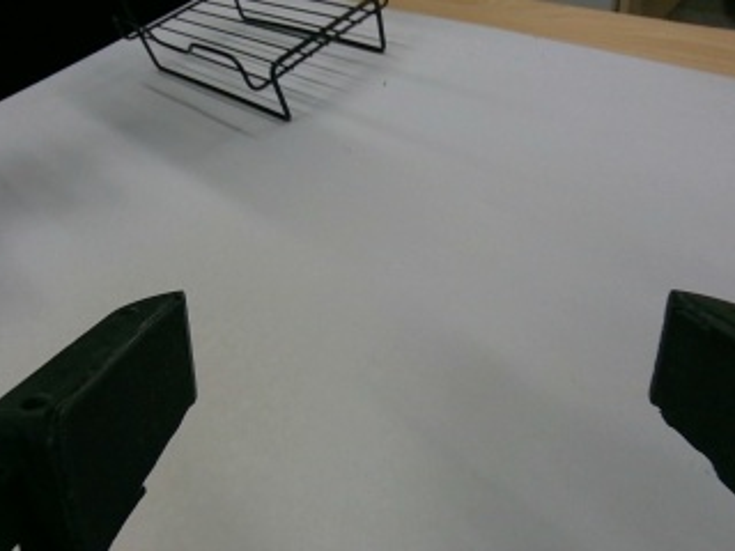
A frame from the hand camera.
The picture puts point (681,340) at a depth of 3.3 inches.
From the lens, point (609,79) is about 12.6 inches away.
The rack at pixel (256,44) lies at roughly 18.3 inches from the camera.
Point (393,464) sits 7.4 inches from the camera.
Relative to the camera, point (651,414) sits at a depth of 7.2 inches.
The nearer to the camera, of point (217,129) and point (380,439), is point (380,439).
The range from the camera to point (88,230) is 12.8 inches.
